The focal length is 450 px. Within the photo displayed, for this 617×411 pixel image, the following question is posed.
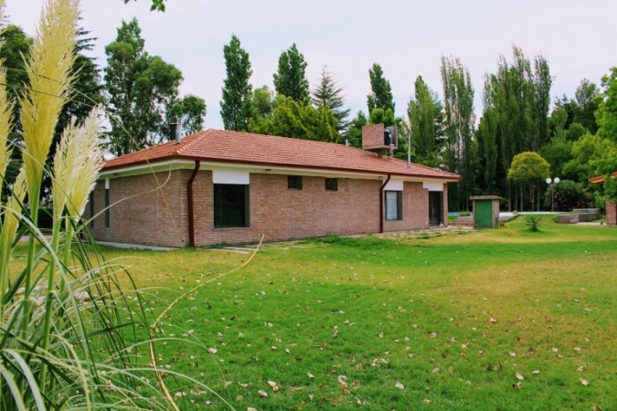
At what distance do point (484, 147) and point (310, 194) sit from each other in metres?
26.9

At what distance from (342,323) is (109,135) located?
3905mm

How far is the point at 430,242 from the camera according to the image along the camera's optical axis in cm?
1499

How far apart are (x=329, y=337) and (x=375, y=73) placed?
125 feet

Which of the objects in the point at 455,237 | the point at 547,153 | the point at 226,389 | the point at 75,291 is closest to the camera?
the point at 75,291

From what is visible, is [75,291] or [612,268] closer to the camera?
[75,291]

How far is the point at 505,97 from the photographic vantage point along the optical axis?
37.8m

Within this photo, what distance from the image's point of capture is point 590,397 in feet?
10.6

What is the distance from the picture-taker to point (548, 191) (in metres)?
34.2

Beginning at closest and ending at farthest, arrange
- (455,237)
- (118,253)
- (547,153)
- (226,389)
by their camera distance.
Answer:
(226,389) → (118,253) → (455,237) → (547,153)

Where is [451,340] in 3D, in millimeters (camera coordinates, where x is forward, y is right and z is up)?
(4535, 1441, -1362)

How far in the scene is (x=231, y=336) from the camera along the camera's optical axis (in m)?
4.54

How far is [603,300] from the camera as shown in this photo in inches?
239

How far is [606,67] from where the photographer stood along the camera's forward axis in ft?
52.7

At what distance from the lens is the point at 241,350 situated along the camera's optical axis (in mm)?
4172

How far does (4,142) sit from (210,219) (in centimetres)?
1259

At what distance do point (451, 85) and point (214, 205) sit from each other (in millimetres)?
31235

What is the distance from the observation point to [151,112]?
113 ft

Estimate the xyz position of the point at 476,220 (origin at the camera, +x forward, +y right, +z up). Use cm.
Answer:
(2172, 814, -73)

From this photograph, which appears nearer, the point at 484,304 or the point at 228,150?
the point at 484,304

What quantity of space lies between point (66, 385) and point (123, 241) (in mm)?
15671

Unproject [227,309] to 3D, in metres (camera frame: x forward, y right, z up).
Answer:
(5.65, -1.02, -1.31)
